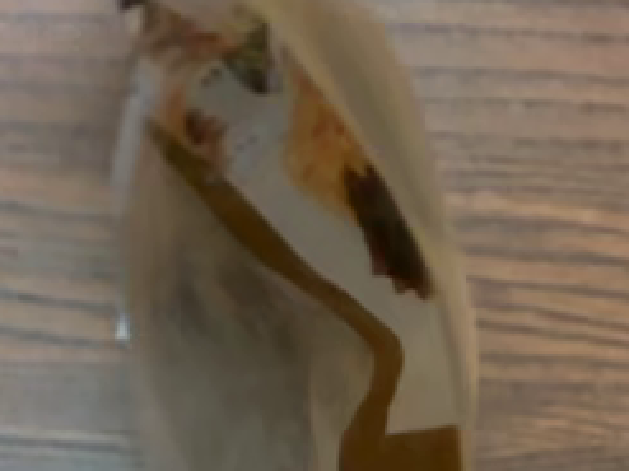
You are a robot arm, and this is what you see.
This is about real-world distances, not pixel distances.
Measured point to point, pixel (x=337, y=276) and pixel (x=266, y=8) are 6.9 centimeters apart.
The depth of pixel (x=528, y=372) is 23.4 centimeters.
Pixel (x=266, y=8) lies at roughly 20.7 centimeters from the camera.
